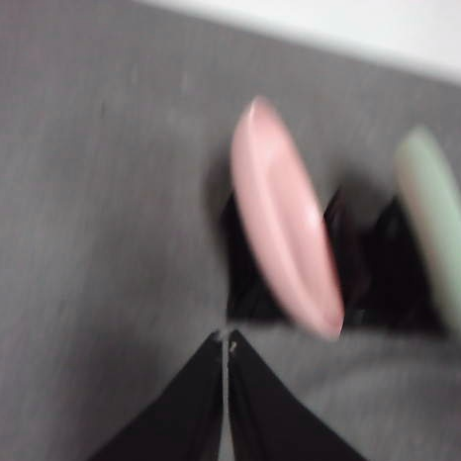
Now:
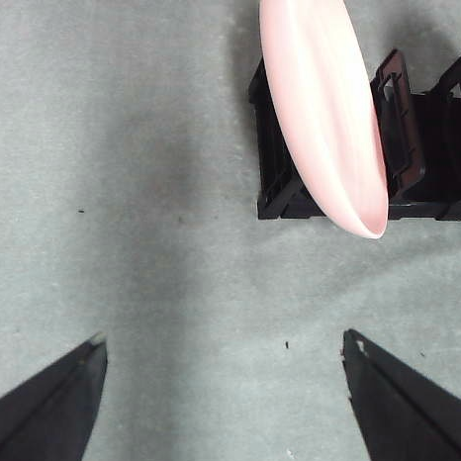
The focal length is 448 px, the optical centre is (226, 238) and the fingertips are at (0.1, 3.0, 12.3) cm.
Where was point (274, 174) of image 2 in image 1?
[242, 278]
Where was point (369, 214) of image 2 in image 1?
[327, 313]
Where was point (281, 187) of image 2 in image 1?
[247, 290]
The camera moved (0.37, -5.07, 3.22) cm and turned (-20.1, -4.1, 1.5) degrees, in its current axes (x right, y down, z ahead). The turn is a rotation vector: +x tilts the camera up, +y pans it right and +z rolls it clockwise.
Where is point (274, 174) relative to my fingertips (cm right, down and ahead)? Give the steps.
Same point in image 1: (242, 278)
Lens distortion: small
Corrected for the turn = (242, 278) rotated by (20.1, 4.1, -1.5) degrees = (275, 117)
Parallax in y = 117 - 174 = -57 px
Pixels from centre = 117 - 238 = -121 px
Depth = (focal length × move down - pixels from centre × move ahead) / parallax = (448 × (-5.07) - (-121) × 3.22) / (-57) = (-2271.36 - (-389.62)) / (-57) = -1881.74 / (-57) = 33.0 cm
Right of the camera = (x - centre x) × depth / focal length = (274 - 226) × 33.0 / 448 = 3.5 cm
Down from the camera = (y - centre y) × depth / focal length = (174 - 238) × 33.0 / 448 = -4.7 cm
From the fingertips = (right, down, depth) - fingertips = (3.5, -4.7, 33.0) - (0.1, 3.0, 12.3) = (3.4, -7.7, 20.7) cm
Between the fingers? no
